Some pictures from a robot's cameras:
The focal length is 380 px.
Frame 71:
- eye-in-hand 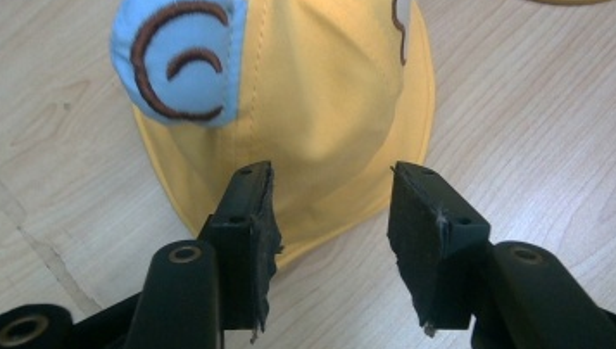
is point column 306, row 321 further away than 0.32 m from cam No.
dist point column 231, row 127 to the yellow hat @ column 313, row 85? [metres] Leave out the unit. 0.032
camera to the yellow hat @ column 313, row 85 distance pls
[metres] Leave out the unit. 0.131
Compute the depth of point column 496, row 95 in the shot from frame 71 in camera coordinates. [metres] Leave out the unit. 0.234
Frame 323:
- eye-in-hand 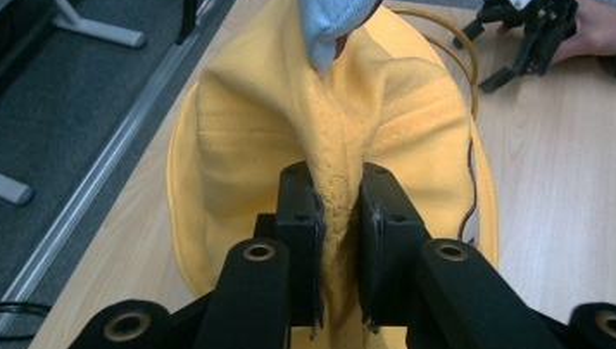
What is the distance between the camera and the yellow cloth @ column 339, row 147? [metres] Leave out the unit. 0.091
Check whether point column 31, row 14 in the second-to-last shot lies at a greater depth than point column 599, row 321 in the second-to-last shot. Yes.
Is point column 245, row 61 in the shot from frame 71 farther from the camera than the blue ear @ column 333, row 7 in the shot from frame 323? Yes.
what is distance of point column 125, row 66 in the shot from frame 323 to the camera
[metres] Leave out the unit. 1.514
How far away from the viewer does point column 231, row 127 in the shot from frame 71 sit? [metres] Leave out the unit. 0.129
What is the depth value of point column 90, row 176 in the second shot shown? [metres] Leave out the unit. 1.289
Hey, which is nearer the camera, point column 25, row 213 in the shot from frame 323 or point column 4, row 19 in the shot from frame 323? point column 25, row 213 in the shot from frame 323
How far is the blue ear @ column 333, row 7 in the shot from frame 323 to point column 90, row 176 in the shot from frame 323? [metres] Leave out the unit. 1.430
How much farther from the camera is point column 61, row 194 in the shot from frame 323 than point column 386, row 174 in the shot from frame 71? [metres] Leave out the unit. 1.065
